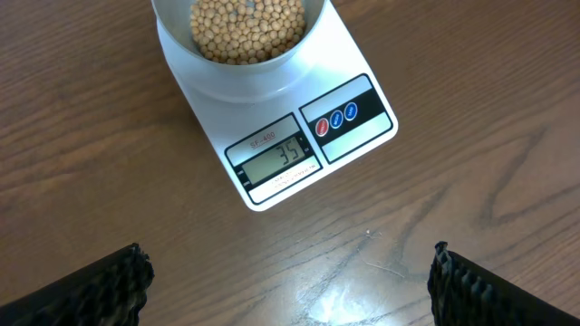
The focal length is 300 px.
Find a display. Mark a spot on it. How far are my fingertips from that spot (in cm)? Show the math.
Where the fingertips would meet: at (289, 267), depth ≈ 9.5 cm
Display: at (286, 153), depth ≈ 25.2 cm
Forward = object depth - fingertip depth = 25.2 - 9.5 = 15.7 cm
Right of the fingertips ≈ -0.4 cm
Down from the fingertips ≈ -4.2 cm
Straight-line distance = √(forward² + right² + down²) = √(15.7² + (-0.4)² + (-4.2)²) = 16.3 cm
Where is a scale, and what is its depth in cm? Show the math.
Position in the image: (294, 114)
Edge pixels: (195, 113), (347, 29)
Size in pixels = √((347 - 195)² + (113 - 29)²) = 174 px
True size ≈ 15.0 cm
Depth = focal length · true size / size in pixels = 300 · 15.0 / 174 = 25.9 cm
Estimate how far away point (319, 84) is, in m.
0.25
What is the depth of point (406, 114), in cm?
27.5
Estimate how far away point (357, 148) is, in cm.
25.6
